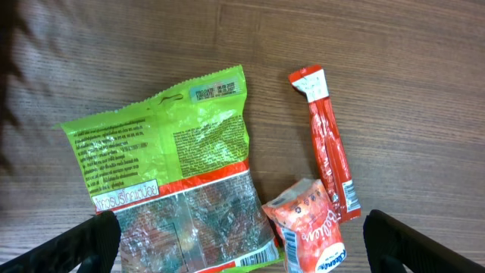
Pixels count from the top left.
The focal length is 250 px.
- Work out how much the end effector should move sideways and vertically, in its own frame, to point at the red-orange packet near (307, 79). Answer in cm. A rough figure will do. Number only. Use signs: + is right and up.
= [6, 2]
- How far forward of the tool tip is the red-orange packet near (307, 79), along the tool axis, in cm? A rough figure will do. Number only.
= 15
